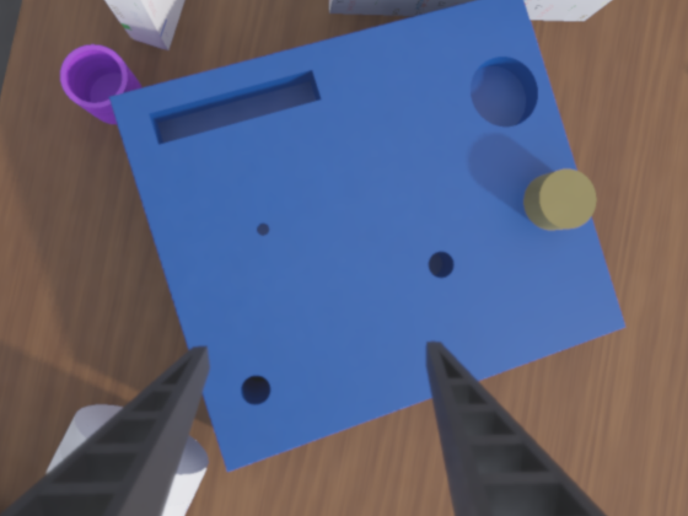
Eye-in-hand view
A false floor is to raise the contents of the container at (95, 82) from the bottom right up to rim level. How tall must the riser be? 3.6 cm
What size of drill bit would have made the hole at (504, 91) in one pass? 3.7 cm
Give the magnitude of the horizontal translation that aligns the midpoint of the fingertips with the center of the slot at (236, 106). 10.4 cm
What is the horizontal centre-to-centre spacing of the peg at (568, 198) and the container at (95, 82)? 23.9 cm
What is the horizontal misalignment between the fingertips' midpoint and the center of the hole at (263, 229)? 4.4 cm
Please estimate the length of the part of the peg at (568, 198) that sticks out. 1.9 cm
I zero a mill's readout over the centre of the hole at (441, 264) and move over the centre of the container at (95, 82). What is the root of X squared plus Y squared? 19.6 cm
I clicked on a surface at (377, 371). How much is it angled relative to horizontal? 0 degrees
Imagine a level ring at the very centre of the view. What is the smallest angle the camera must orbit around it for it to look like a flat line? 84 degrees
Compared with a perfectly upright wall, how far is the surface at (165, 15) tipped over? 0 degrees
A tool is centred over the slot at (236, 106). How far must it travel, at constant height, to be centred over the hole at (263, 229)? 6.1 cm
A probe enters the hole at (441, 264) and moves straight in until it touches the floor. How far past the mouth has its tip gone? 2.2 cm
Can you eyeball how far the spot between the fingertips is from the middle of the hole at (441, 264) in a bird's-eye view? 7.4 cm
